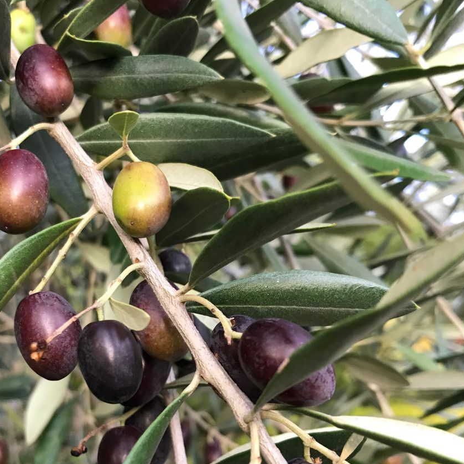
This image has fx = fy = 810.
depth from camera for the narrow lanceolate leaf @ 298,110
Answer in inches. 4.3 in.
